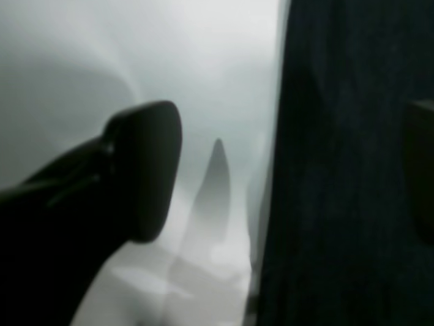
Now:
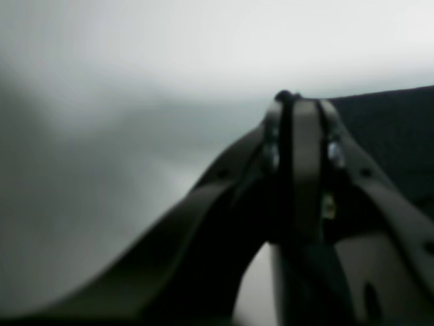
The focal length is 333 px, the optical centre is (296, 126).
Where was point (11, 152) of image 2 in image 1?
out of view
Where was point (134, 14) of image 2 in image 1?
[67, 30]
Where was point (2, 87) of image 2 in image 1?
out of view
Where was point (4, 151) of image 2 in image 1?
out of view
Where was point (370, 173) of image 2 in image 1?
on the gripper
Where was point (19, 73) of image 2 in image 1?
out of view
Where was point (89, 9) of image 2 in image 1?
out of view
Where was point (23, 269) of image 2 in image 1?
out of view
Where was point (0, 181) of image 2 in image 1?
out of view
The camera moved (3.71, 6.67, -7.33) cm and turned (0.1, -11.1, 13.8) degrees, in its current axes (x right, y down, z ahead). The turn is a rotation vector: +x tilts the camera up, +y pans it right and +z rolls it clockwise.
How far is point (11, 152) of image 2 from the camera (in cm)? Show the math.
Match in image 1: out of view, so can't triangulate
Depth by eye ≈ 29.1 cm
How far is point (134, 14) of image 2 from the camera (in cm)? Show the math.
Match in image 1: (67, 30)
Lens distortion: small
With the camera's turn undone = (67, 30) rotated by (-0.1, 11.1, -13.8) degrees = (138, 85)
Disparity in y = 85 - 14 = 71 px
Pixels from centre = 85 - 126 = -41 px
Depth = (focal length × move down - pixels from centre × move ahead) / disparity = (333 × 6.67 - (-41) × (-7.33)) / 71 = (2221.11 - 300.53) / 71 = 1920.58 / 71 = 27.1 cm
